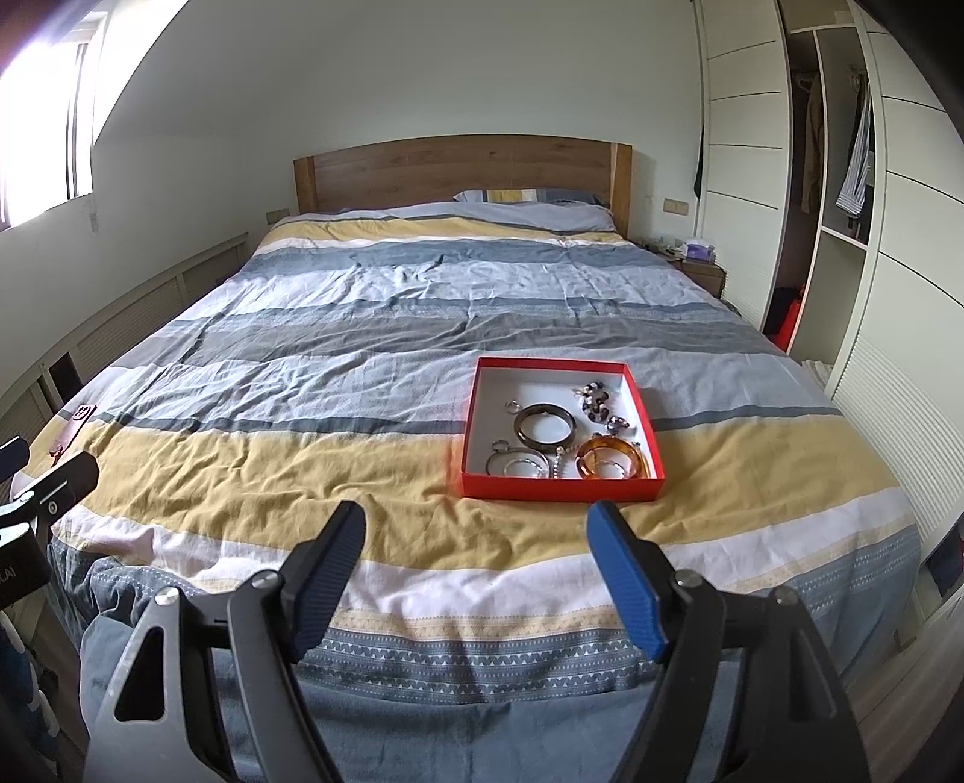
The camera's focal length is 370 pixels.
Taking the red box at [530, 382] as the reference, is the wooden headboard at [403, 172] farther or closer from the camera's point of view? Answer in JSON. -> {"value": "farther"}
in the photo, does the red box at [530, 382] have to go down or up to get to the wooden headboard at [403, 172]? Answer in JSON. -> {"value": "up"}
I'm curious, is the red box at [530, 382] wider than 34 cm? Answer in JSON. -> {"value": false}
